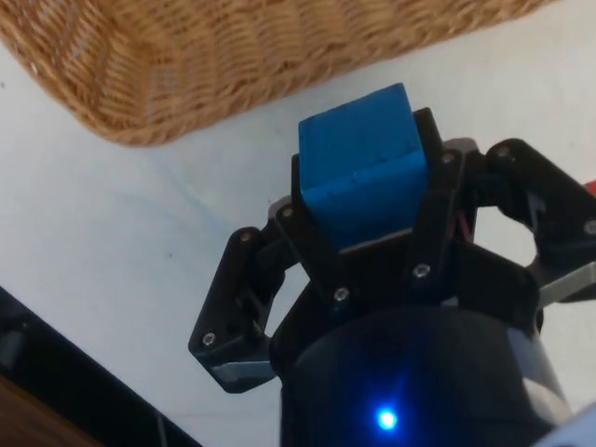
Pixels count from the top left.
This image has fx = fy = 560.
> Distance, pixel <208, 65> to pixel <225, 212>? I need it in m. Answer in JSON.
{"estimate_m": 0.151}
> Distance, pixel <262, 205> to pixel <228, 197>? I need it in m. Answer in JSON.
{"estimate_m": 0.027}
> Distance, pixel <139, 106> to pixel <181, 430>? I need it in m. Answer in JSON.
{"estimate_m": 0.527}
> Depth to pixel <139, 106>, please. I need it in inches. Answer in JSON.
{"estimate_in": 13.4}
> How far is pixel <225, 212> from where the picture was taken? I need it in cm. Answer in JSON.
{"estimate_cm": 46.0}
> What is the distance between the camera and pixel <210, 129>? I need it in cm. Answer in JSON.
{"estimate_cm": 40.3}
